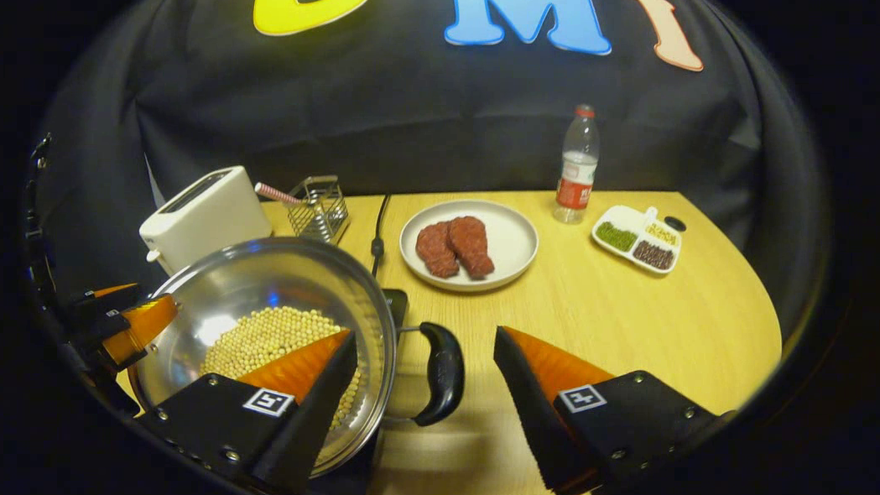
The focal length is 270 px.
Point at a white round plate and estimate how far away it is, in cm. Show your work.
Position in the image: (510, 230)
Opposite edges: (399, 245), (537, 245)
Apparent span = 537 - 399 = 138 px
True span ~ 20.3 cm
Distance = focal length * true span / apparent span = 270 * 20.3 / 138 = 39.7 cm
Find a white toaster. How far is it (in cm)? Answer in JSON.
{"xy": [212, 217], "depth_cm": 30.1}
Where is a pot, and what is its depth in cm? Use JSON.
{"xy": [272, 272], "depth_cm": 25.4}
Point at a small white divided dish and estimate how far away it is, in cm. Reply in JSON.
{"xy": [626, 217], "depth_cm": 39.5}
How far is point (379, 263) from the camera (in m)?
0.394
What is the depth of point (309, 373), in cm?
9.3
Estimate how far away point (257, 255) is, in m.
0.252
